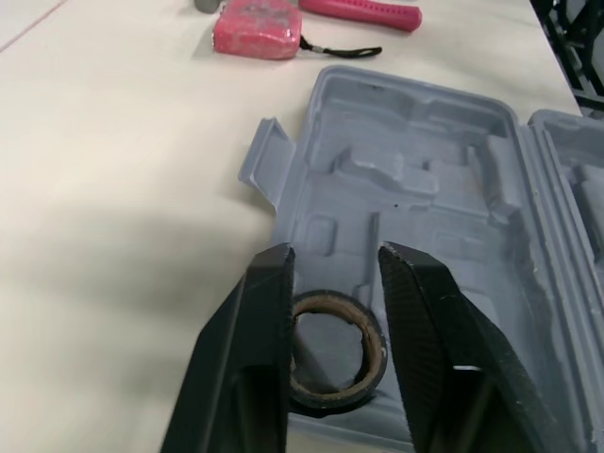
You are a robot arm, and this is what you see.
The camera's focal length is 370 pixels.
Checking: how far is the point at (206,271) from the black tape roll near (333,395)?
7.2 centimeters
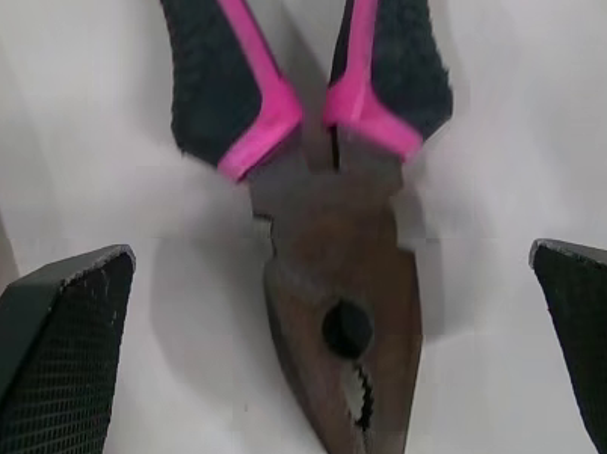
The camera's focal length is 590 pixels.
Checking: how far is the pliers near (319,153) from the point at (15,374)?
6.7 centimeters
